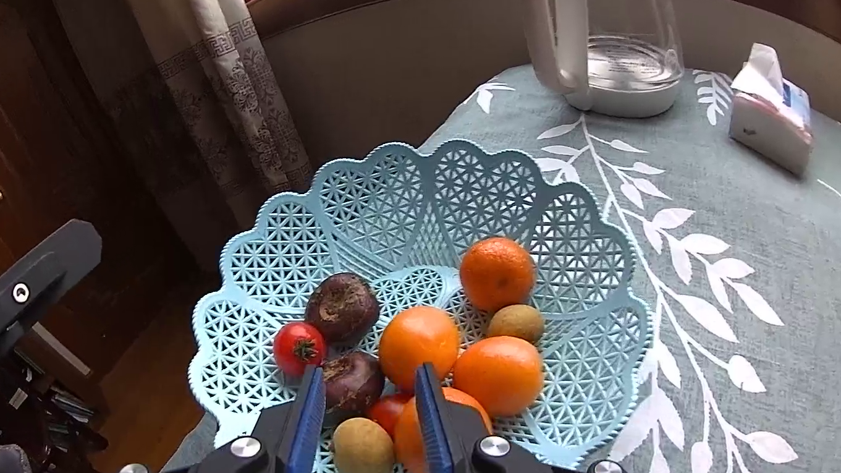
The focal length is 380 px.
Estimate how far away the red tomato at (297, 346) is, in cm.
19.0
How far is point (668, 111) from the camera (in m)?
0.268
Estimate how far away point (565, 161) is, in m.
0.260
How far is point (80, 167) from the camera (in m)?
1.140
